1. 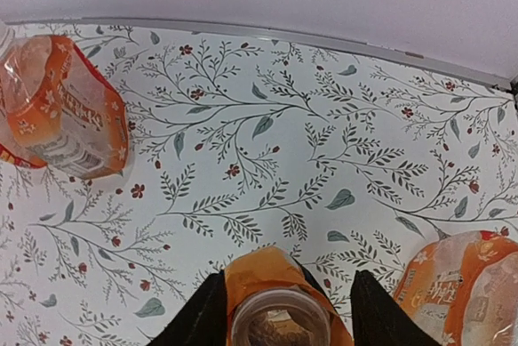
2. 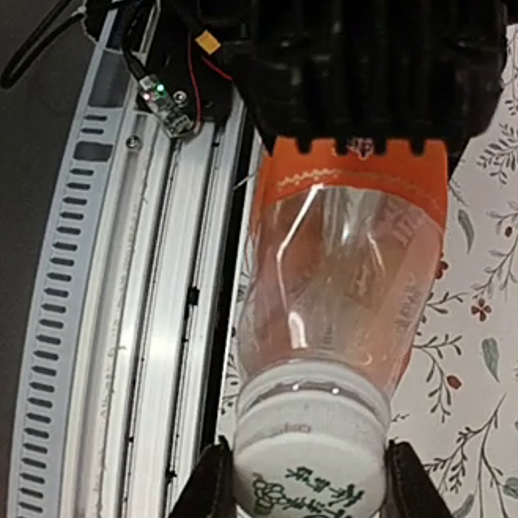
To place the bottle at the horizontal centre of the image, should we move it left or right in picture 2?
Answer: left
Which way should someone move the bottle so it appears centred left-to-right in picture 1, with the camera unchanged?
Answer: right
